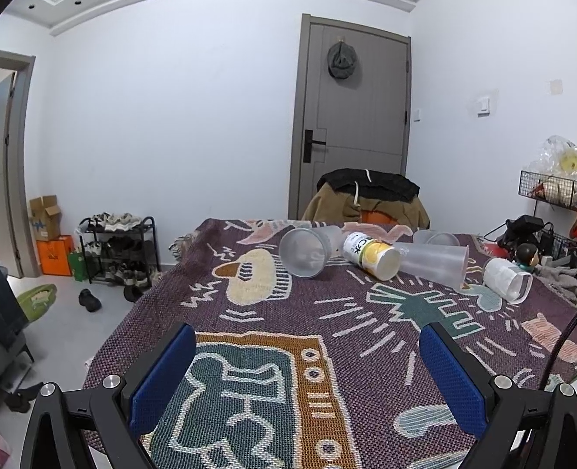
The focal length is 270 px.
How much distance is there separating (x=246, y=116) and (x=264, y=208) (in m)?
0.683

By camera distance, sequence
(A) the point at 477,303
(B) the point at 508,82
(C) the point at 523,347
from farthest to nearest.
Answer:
(B) the point at 508,82 → (A) the point at 477,303 → (C) the point at 523,347

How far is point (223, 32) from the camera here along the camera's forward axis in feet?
5.019

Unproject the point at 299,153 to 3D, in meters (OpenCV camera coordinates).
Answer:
(0.075, -0.579, 1.859)

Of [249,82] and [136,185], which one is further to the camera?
[136,185]

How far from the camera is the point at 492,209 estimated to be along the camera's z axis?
1025 mm

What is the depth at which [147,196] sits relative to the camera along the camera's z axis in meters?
1.840

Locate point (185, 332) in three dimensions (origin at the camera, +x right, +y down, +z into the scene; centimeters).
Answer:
(-4.3, 3.9, 9.9)

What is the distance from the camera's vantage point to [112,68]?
1.487 metres

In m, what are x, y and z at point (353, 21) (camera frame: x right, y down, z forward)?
(0.467, -1.664, 1.555)

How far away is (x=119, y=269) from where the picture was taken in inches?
69.83

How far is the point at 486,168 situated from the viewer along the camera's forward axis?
1.052 metres

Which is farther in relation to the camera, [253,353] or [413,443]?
[253,353]

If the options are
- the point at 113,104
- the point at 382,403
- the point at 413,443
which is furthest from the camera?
the point at 113,104

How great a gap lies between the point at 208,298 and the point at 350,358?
0.224 m

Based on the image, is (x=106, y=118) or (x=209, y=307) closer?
(x=209, y=307)

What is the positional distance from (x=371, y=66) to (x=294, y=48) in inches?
23.48

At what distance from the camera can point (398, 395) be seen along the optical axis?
0.213 meters

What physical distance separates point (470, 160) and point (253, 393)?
1.509 meters

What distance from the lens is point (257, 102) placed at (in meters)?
1.729

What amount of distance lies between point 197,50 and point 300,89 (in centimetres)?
84.8

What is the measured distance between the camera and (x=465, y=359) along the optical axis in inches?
2.83

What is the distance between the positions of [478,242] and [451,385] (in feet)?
2.647
